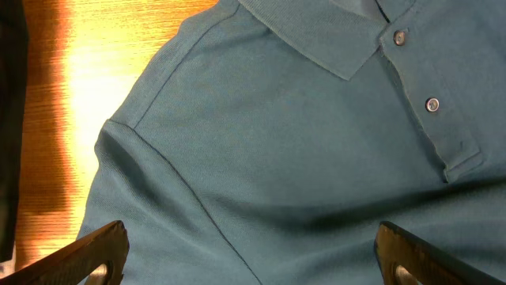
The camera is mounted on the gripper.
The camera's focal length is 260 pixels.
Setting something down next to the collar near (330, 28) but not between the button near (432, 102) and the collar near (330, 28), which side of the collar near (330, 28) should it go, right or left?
Left.

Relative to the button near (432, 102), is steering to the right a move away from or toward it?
Toward.

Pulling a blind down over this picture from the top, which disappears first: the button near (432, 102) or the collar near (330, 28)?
The collar.

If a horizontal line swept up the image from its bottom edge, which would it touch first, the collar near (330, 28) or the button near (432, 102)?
The button.

